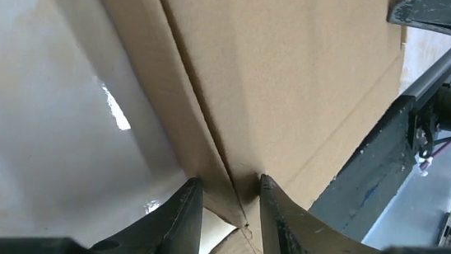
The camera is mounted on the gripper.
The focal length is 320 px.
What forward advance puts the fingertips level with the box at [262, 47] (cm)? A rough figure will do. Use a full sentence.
The box at [262, 47] lies ahead of the gripper tips, along the gripper axis, by 3 centimetres.
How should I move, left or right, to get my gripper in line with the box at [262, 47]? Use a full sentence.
In this image, the box at [262, 47] sits on the gripper's right.
